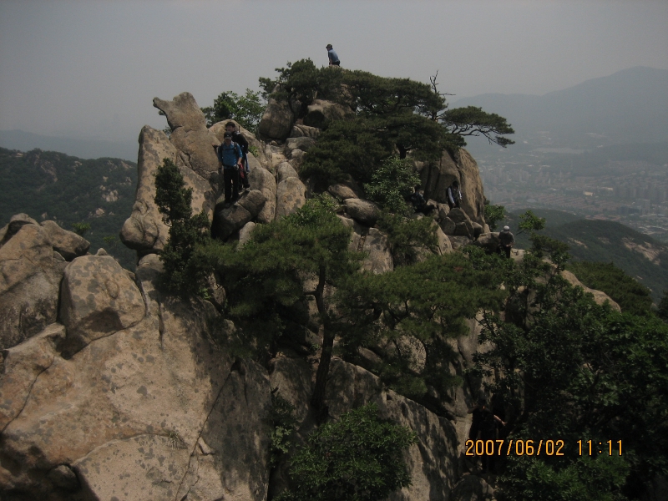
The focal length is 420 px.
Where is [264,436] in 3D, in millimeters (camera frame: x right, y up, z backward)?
(-1696, -4519, -10320)

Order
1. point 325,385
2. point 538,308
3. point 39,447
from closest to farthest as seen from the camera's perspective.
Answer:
point 39,447 < point 325,385 < point 538,308

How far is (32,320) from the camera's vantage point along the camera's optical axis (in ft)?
28.9

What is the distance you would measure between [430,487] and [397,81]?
19148 mm

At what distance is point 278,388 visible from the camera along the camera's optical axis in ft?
37.0

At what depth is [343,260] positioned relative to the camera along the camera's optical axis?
10.5 m

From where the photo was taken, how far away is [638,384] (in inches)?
394

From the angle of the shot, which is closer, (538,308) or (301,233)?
(301,233)

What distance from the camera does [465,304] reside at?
9992 mm

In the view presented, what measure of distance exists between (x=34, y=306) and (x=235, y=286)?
419 centimetres

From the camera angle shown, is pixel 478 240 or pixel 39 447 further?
pixel 478 240

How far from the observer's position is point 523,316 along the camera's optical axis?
15578 mm

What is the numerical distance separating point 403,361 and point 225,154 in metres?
7.88

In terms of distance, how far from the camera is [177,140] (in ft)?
46.7

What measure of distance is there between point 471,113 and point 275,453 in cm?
2019

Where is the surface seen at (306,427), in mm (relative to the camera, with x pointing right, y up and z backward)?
(-739, -4685, -11203)

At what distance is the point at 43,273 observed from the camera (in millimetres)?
9203

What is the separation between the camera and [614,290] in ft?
64.6

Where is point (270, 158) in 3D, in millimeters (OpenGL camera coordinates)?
(-2607, 3816, -17547)

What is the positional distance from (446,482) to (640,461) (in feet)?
15.5

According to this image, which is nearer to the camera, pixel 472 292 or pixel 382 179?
pixel 472 292

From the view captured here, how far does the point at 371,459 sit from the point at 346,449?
549 mm

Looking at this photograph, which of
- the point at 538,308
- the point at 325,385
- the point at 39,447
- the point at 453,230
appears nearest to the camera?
the point at 39,447
